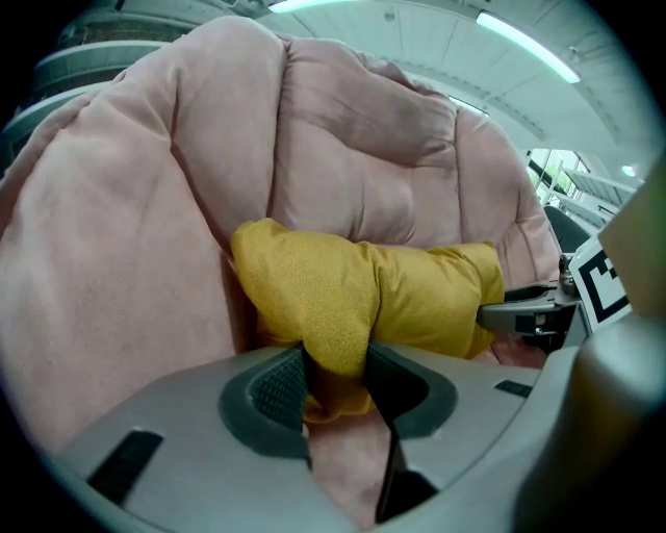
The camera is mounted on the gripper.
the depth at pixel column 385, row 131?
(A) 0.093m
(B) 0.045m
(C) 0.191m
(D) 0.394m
(C)
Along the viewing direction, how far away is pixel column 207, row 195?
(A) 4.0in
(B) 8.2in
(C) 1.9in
(A)
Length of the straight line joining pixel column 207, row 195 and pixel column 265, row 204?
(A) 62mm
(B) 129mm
(A)
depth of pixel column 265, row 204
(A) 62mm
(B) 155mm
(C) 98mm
(B)
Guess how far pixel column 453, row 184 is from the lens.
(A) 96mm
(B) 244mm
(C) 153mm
(B)
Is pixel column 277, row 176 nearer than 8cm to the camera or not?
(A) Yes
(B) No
(B)
